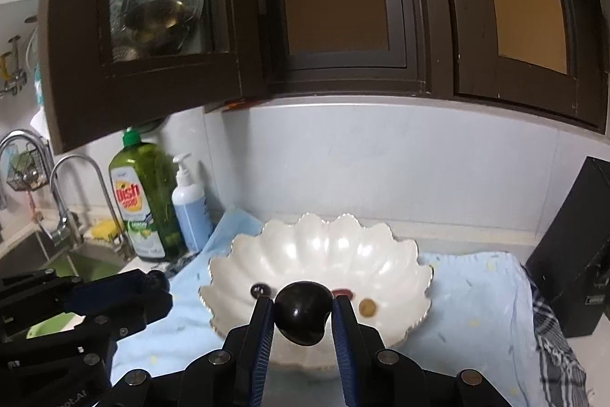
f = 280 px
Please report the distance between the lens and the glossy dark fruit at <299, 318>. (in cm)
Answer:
11.6
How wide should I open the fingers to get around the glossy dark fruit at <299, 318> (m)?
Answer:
0.025
